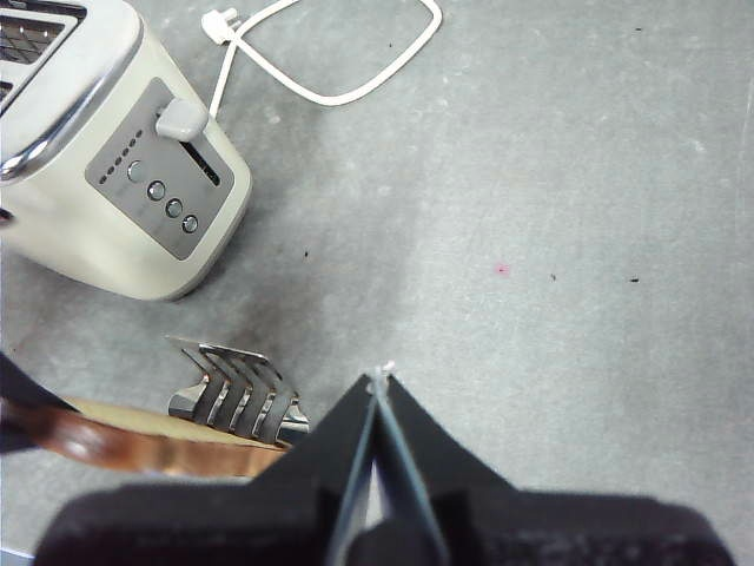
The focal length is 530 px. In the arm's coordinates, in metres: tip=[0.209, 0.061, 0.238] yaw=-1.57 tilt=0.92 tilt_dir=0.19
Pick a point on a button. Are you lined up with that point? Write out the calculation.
Button: at (157, 190)
Spot straight below the gripper: (468, 506)
Error right in the picture ≈ -0.186 m
Error up in the picture ≈ 0.187 m
Picture right, in the arm's axes = (cos(yaw), sin(yaw)) = (cos(-1.57), sin(-1.57)) = (0.001, -1.000)
Picture up, in the arm's axes = (-sin(yaw), cos(yaw)) = (1.000, 0.001)
Move = error right · picture right + error up · picture up = -0.186 · (0.001, -1.000) + 0.187 · (1.000, 0.001) = (0.187, 0.186) m
Target = tip + move = (0.209, 0.061) + (0.187, 0.186) = (0.396, 0.247) m
Distance to move = √(0.187² + 0.186²) = 0.264 m
Lined up (within 0.02 m)? 0.264 ≥ 0.02, so no
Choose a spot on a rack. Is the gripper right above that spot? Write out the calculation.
Rack: at (237, 395)
Spot straight below the gripper: (468, 506)
Error right in the picture ≈ -0.164 m
Error up in the picture ≈ 0.078 m
Picture right, in the arm's axes = (cos(yaw), sin(yaw)) = (cos(-1.57), sin(-1.57)) = (0.001, -1.000)
Picture up, in the arm's axes = (-sin(yaw), cos(yaw)) = (1.000, 0.001)
Move = error right · picture right + error up · picture up = -0.164 · (0.001, -1.000) + 0.078 · (1.000, 0.001) = (0.078, 0.164) m
Target = tip + move = (0.209, 0.061) + (0.078, 0.164) = (0.287, 0.225) m
Distance to move = √(0.078² + 0.164²) = 0.182 m
Lined up (within 0.02 m)? 0.182 ≥ 0.02, so no
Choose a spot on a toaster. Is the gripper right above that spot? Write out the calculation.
Toaster: at (71, 155)
Spot straight below the gripper: (468, 506)
Error right in the picture ≈ -0.195 m
Error up in the picture ≈ 0.165 m
Picture right, in the arm's axes = (cos(yaw), sin(yaw)) = (cos(-1.57), sin(-1.57)) = (0.001, -1.000)
Picture up, in the arm's axes = (-sin(yaw), cos(yaw)) = (1.000, 0.001)
Move = error right · picture right + error up · picture up = -0.195 · (0.001, -1.000) + 0.165 · (1.000, 0.001) = (0.165, 0.195) m
Target = tip + move = (0.209, 0.061) + (0.165, 0.195) = (0.374, 0.256) m
Distance to move = √(0.165² + 0.195²) = 0.255 m
Lined up (within 0.02 m)? 0.255 ≥ 0.02, so no
